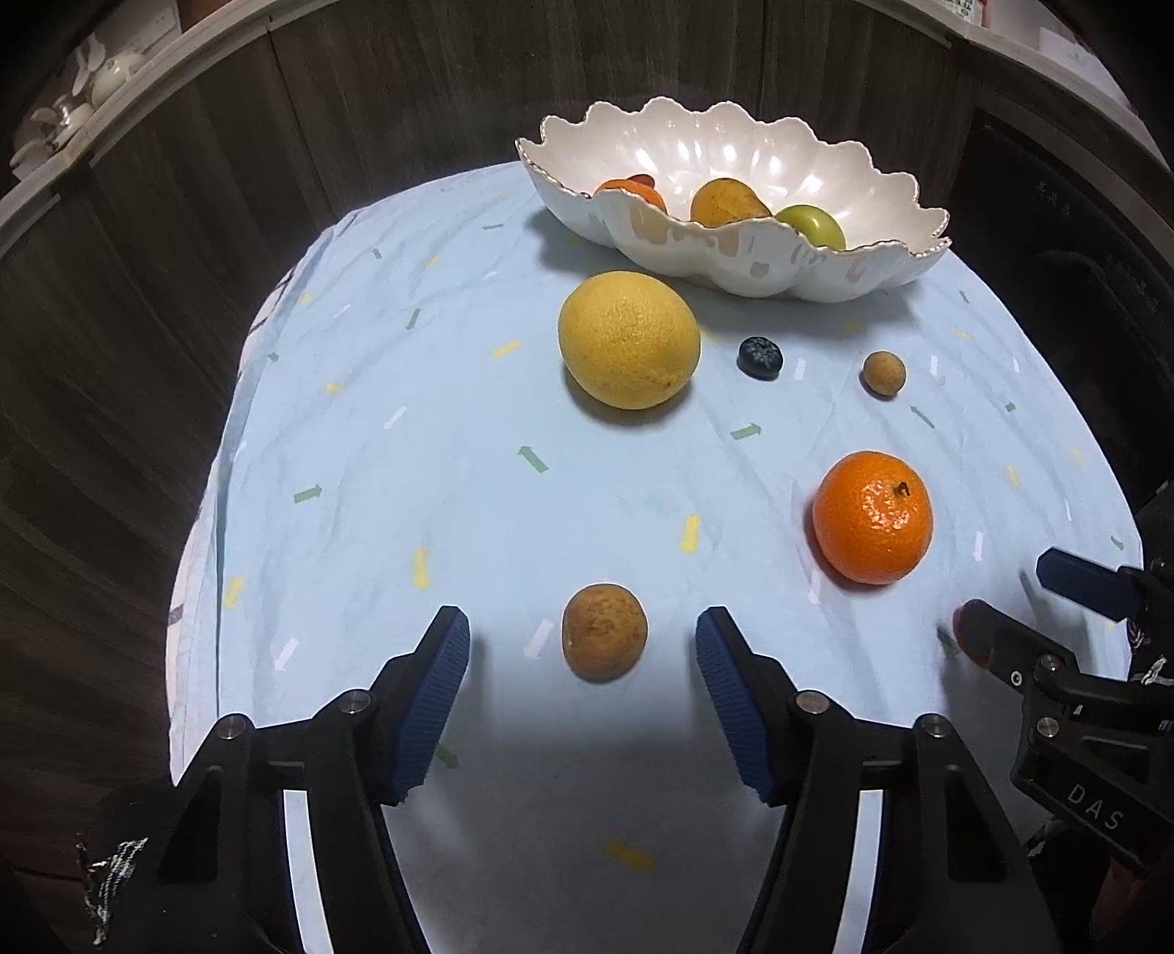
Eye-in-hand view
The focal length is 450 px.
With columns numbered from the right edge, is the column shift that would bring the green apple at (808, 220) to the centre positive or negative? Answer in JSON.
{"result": "positive"}
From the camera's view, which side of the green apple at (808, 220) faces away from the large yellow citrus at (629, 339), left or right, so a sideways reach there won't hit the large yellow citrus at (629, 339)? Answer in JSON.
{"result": "right"}
